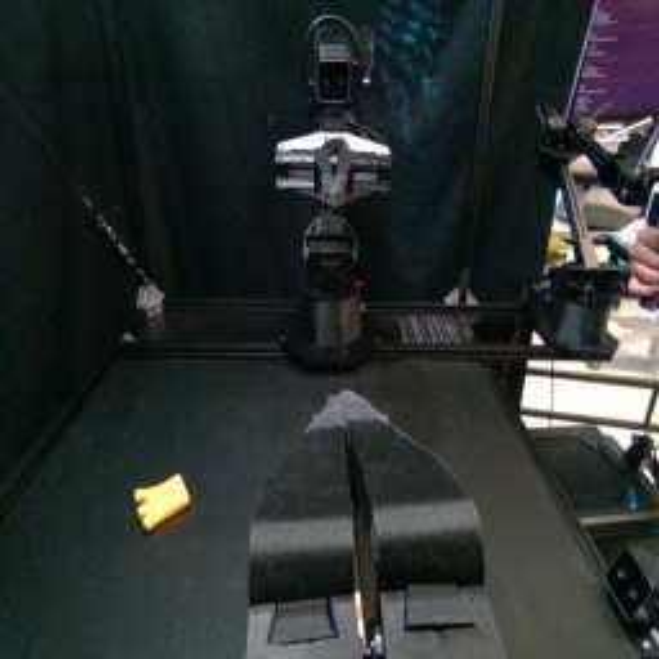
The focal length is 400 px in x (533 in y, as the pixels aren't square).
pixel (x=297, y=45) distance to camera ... 0.918m
